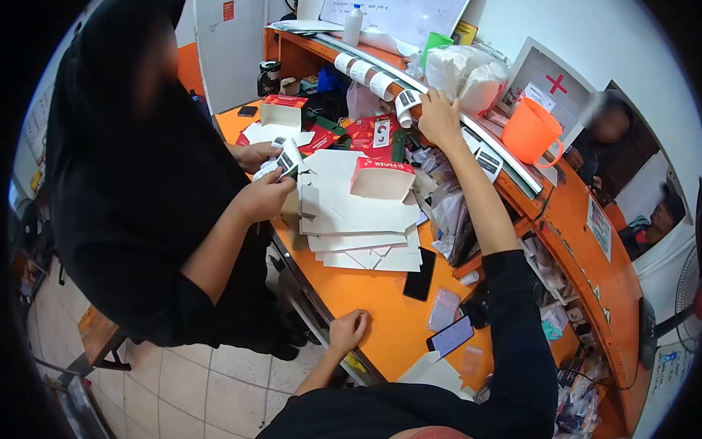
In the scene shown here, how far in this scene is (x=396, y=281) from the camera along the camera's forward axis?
0.64m

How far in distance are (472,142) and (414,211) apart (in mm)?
366

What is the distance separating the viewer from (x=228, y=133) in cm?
90.1

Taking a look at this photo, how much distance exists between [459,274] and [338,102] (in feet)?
3.04

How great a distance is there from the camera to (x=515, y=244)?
0.924ft

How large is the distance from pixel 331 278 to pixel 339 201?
0.754ft

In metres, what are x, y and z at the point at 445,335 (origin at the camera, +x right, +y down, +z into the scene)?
(0.267, 0.328, 0.559)

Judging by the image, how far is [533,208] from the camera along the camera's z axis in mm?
346

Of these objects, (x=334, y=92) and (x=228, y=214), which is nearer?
(x=228, y=214)

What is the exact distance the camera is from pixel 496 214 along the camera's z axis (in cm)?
29.7

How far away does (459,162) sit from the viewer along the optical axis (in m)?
0.35

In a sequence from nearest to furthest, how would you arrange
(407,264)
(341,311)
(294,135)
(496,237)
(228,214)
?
(496,237), (228,214), (341,311), (407,264), (294,135)

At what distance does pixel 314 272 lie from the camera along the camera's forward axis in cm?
62.6

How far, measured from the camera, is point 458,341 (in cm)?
55.4

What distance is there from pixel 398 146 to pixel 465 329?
0.67 meters

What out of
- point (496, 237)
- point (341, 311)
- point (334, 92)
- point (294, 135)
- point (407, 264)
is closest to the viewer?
point (496, 237)

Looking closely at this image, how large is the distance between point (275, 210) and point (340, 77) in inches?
37.31

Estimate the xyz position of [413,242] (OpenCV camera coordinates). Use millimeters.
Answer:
(193, 70, 692)

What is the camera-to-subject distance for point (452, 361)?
523 mm

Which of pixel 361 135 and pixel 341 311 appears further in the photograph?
pixel 361 135

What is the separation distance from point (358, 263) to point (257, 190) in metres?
0.34

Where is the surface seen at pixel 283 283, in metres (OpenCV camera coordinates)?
(-0.305, 0.283, 0.979)

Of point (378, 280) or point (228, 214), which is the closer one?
point (228, 214)
